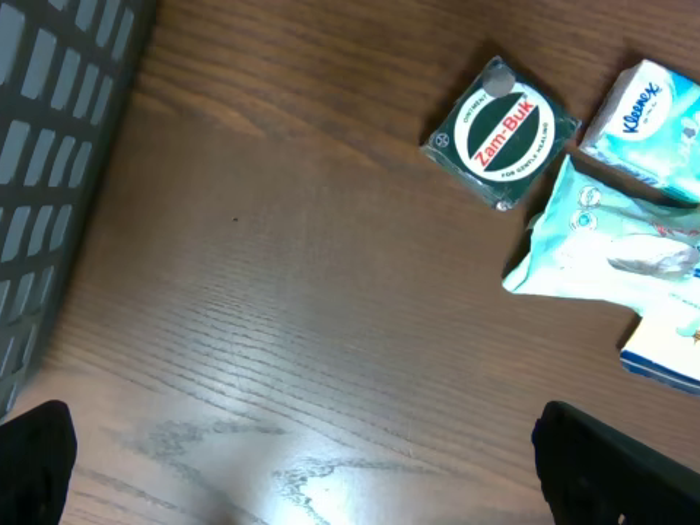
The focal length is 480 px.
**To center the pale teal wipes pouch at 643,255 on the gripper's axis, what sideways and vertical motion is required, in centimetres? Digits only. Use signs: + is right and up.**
[18.8, -3.7]

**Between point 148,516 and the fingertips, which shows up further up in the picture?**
the fingertips

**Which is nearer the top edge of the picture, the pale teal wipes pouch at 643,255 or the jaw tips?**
the pale teal wipes pouch at 643,255

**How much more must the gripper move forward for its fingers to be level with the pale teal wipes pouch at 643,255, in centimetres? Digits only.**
16.2

